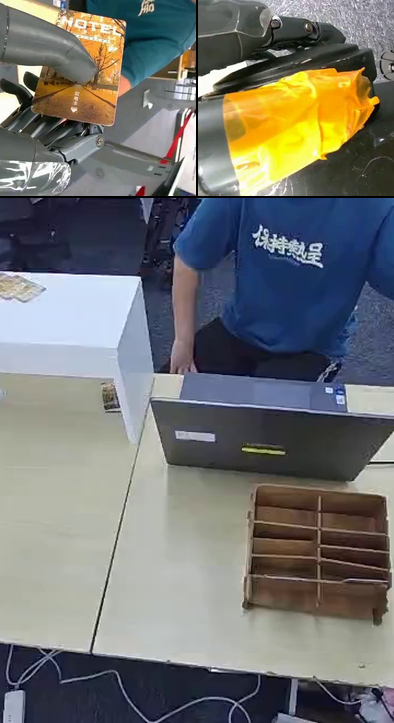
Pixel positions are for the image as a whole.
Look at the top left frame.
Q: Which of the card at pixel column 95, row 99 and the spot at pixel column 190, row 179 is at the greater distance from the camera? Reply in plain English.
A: the spot at pixel column 190, row 179
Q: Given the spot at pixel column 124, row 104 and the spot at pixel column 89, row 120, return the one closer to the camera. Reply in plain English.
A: The spot at pixel column 89, row 120 is in front.
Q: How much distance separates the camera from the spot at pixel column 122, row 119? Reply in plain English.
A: Approximately 2.82 meters.
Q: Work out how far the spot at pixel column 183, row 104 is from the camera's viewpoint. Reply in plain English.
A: The depth is 3.13 meters.
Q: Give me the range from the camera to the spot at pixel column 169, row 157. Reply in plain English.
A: Depth: 1.76 meters.
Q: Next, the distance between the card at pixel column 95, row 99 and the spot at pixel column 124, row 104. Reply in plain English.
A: Straight line: 2.73 meters.
